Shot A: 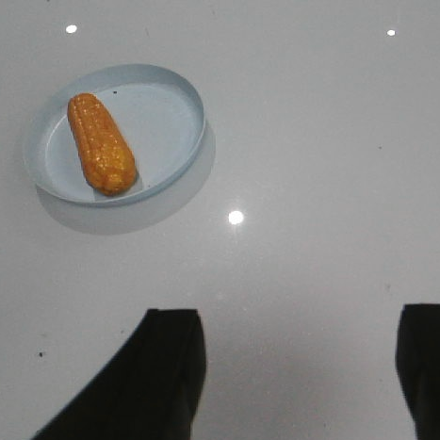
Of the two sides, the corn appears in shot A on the left.
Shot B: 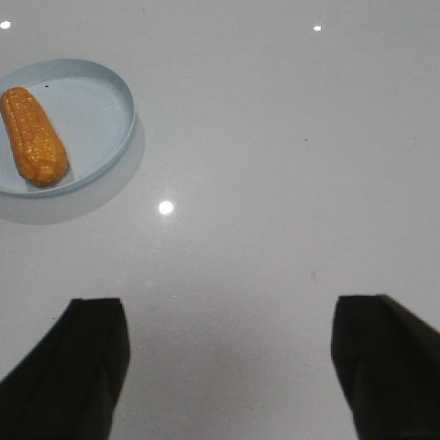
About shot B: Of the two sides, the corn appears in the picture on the left.
